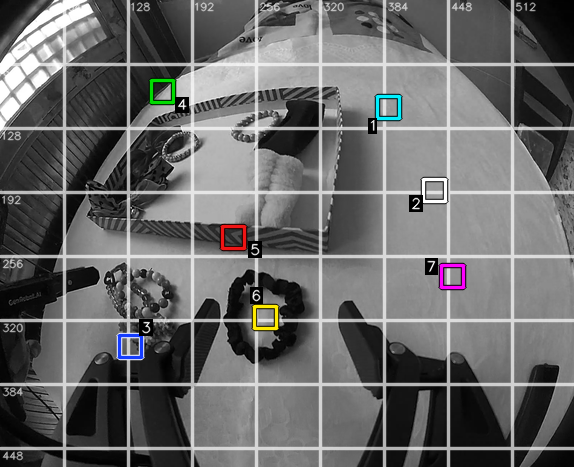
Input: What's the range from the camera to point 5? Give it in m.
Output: about 0.18 m
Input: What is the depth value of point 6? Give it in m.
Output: about 0.16 m
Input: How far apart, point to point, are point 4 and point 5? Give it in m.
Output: about 0.50 m
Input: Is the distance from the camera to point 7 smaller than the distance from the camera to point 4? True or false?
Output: true
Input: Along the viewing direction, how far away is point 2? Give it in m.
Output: about 0.19 m
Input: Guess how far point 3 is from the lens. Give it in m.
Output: about 0.16 m
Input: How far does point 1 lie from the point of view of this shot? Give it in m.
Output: about 0.26 m
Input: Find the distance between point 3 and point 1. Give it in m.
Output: about 0.44 m
